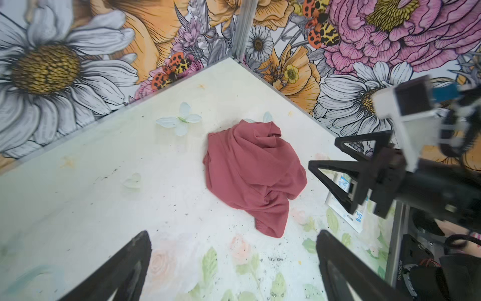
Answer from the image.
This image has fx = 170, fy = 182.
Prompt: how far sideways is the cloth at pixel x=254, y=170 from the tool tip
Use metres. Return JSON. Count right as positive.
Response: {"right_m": 0.046}

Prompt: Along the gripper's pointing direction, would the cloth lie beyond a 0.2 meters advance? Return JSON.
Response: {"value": true}

